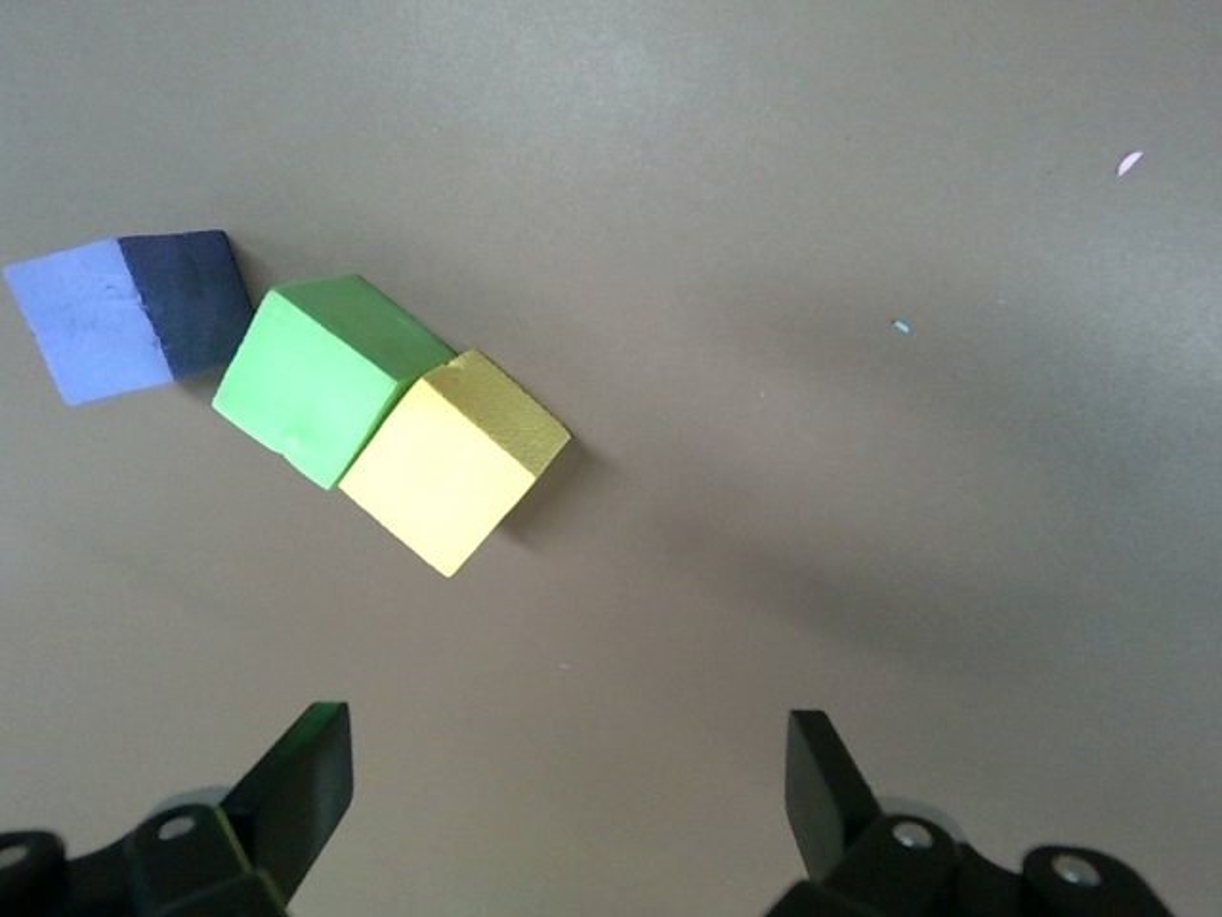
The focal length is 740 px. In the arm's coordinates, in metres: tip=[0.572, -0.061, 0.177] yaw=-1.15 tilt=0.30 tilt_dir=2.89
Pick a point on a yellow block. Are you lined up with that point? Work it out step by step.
Yellow block: at (461, 449)
Going straight down, the gripper lands at: (669, 476)
Gap right in the image ~ -0.074 m
Gap up in the image ~ 0.029 m
Image right, in the arm's axes = (cos(yaw), sin(yaw)) = (cos(-1.15), sin(-1.15)) = (0.408, -0.913)
Image up, in the arm's axes = (-sin(yaw), cos(yaw)) = (0.913, 0.408)
Move = gap right * image right + gap up * image up = -0.074 * (0.408, -0.913) + 0.029 * (0.913, 0.408) = (-0.004, 0.079) m
New position = tip + move = (0.572, -0.061) + (-0.004, 0.079) = (0.568, 0.018) m
Distance to move = sqrt((-0.004)**2 + 0.079**2) = 0.079 m
Lined up (within 0.02 m)? 0.079 >= 0.02, so no
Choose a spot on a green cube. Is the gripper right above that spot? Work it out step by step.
Green cube: at (329, 358)
Going straight down, the gripper lands at: (669, 476)
Gap right in the image ~ -0.124 m
Gap up in the image ~ 0.064 m
Image right, in the arm's axes = (cos(yaw), sin(yaw)) = (cos(-1.15), sin(-1.15)) = (0.408, -0.913)
Image up, in the arm's axes = (-sin(yaw), cos(yaw)) = (0.913, 0.408)
Move = gap right * image right + gap up * image up = -0.124 * (0.408, -0.913) + 0.064 * (0.913, 0.408) = (0.008, 0.139) m
New position = tip + move = (0.572, -0.061) + (0.008, 0.139) = (0.580, 0.078) m
Distance to move = sqrt(0.008**2 + 0.139**2) = 0.139 m
Lined up (within 0.02 m)? 0.139 >= 0.02, so no
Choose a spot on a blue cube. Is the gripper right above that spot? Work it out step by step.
Blue cube: at (128, 314)
Going straight down, the gripper lands at: (669, 476)
Gap right in the image ~ -0.210 m
Gap up in the image ~ 0.081 m
Image right, in the arm's axes = (cos(yaw), sin(yaw)) = (cos(-1.15), sin(-1.15)) = (0.408, -0.913)
Image up, in the arm's axes = (-sin(yaw), cos(yaw)) = (0.913, 0.408)
Move = gap right * image right + gap up * image up = -0.210 * (0.408, -0.913) + 0.081 * (0.913, 0.408) = (-0.012, 0.225) m
New position = tip + move = (0.572, -0.061) + (-0.012, 0.225) = (0.560, 0.164) m
Distance to move = sqrt((-0.012)**2 + 0.225**2) = 0.225 m
Lined up (within 0.02 m)? 0.225 >= 0.02, so no
